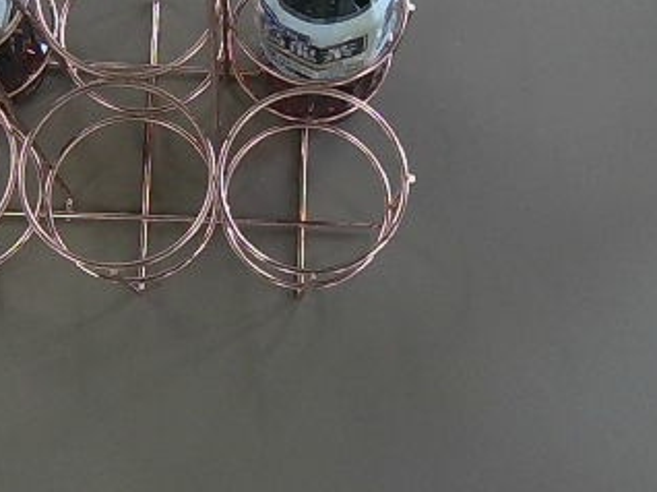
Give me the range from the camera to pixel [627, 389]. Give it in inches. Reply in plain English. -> Measured from the camera, pixel [627, 389] is 21.3in away.
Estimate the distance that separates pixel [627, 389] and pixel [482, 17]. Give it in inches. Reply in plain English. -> The distance separating pixel [627, 389] and pixel [482, 17] is roughly 9.1in.
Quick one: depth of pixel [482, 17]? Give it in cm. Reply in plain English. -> Along the camera's viewing axis, pixel [482, 17] is 56.8cm out.
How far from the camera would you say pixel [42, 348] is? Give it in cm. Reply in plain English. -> The range from the camera to pixel [42, 348] is 51.8cm.
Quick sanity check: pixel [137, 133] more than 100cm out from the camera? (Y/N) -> N.
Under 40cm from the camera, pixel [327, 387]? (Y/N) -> N.
